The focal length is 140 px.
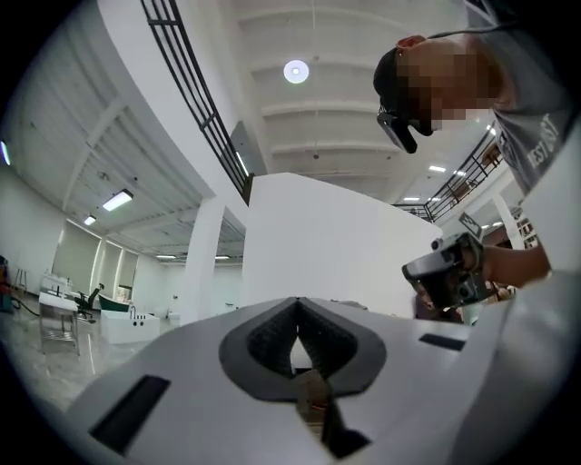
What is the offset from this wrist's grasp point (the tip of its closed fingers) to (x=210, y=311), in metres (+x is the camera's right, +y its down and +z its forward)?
(-0.898, 0.812, 1.134)

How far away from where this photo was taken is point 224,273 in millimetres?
5122

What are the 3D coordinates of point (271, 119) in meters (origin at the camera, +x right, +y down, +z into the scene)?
(-0.690, -3.907, 3.913)

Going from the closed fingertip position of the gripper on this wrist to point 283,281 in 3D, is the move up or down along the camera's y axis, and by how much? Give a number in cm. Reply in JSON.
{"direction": "down", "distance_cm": 71.2}

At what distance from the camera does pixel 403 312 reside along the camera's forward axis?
1625 millimetres

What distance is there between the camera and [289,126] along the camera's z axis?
4188mm

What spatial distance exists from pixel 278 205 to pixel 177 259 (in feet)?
18.219

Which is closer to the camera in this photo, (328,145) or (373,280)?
(373,280)

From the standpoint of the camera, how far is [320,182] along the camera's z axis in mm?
2743

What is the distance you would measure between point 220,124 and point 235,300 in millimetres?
5368

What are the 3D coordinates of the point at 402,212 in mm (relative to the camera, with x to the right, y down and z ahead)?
(2188, -391, 2274)

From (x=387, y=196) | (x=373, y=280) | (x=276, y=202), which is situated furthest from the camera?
(x=387, y=196)

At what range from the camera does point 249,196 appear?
111.35 inches

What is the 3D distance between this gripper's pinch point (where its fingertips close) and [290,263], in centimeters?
209.5

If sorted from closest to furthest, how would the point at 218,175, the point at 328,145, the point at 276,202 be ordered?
the point at 218,175, the point at 276,202, the point at 328,145

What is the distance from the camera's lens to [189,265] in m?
1.254

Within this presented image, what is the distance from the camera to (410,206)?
4.586 meters

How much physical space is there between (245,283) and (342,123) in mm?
5738

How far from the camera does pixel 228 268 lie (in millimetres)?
5191

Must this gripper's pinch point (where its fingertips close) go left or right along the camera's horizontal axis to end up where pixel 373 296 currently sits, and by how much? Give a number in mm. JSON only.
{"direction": "right", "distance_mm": 1241}

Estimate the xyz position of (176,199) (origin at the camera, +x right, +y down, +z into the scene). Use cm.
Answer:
(-196.0, -56.8, 189.7)

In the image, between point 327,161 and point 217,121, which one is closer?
point 217,121

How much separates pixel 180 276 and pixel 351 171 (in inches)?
381.34

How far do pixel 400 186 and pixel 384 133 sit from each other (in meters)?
3.184

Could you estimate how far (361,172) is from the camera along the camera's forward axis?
19.521ft

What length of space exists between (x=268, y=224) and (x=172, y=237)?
10.501 feet
